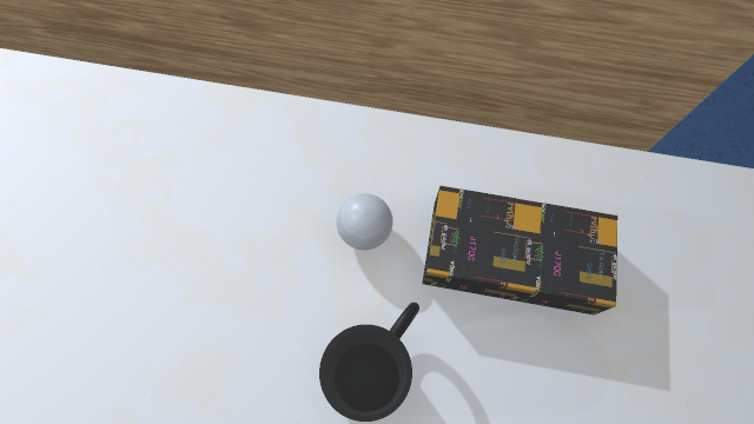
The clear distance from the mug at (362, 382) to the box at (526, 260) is 3.0cm.
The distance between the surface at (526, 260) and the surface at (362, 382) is 19.1cm.
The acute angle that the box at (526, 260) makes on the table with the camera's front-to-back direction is 81°.
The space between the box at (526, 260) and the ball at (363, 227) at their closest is 3.9cm.
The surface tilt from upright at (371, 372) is 90°.
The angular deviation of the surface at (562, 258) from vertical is 90°.
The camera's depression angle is 69°.
